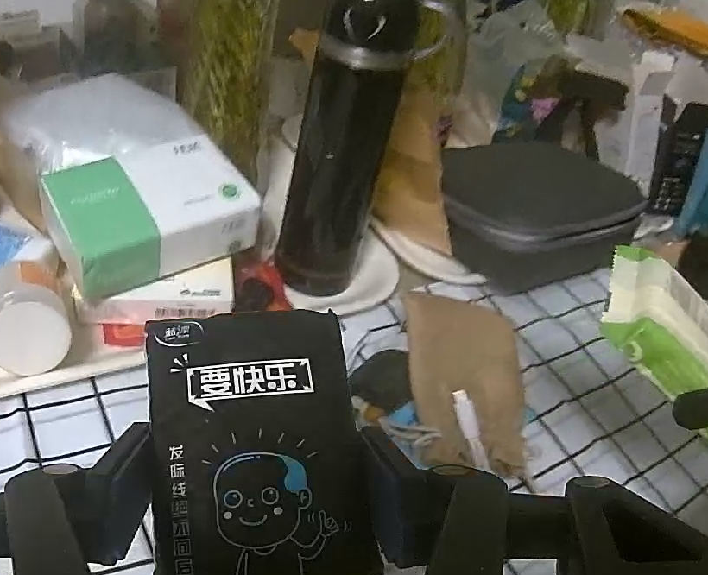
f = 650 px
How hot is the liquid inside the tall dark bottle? Can't tell from the photo
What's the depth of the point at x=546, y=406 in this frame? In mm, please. Around 459 mm.
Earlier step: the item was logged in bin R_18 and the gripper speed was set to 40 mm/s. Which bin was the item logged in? The item was logged in bin R_18.
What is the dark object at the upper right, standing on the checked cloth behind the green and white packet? A dark zippered case
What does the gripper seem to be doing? Picking up or holding a package
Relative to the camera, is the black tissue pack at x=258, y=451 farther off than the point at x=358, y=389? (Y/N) N.
